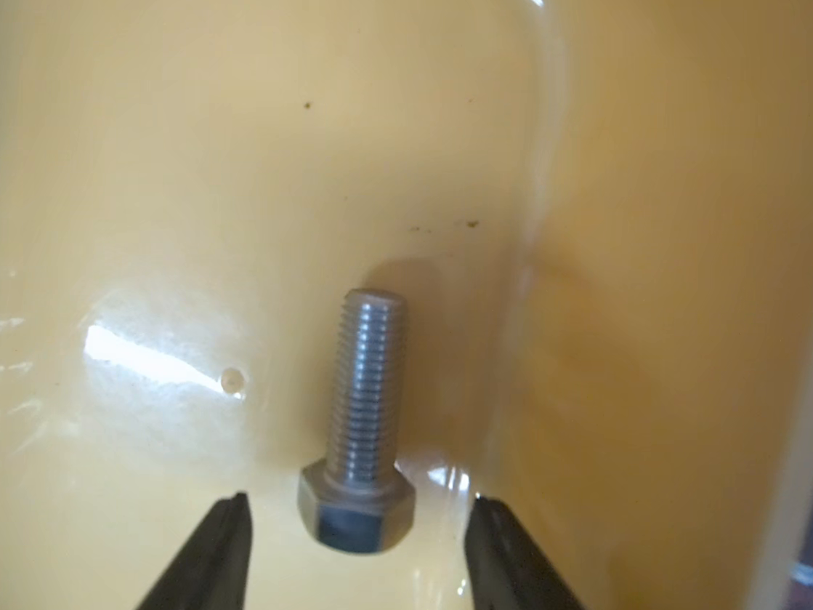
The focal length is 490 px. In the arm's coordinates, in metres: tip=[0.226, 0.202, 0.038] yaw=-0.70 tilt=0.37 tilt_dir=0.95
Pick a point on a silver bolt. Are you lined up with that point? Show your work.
Silver bolt: pixel (354, 489)
Going straight down, the gripper lands at: (359, 495)
Gap right in the picture ≈ -0.001 m
Gap up in the picture ≈ -0.001 m
Picture right, in the arm's axes = (cos(yaw), sin(yaw)) = (cos(-0.70), sin(-0.70)) = (0.765, -0.644)
Picture up, in the arm's axes = (-sin(yaw), cos(yaw)) = (0.644, 0.765)
Move = gap right × picture right + gap up × picture up = -0.001 × (0.765, -0.644) + (-0.001) × (0.644, 0.765) = (-0.001, 0.000) m
New position = tip + move = (0.226, 0.202) + (-0.001, 0.000) = (0.225, 0.202) m
Length of the move = √((-0.001)² + 0.000²) = 0.001 m
Lined up (within 0.02 m)? 0.001 < 0.02, so yes
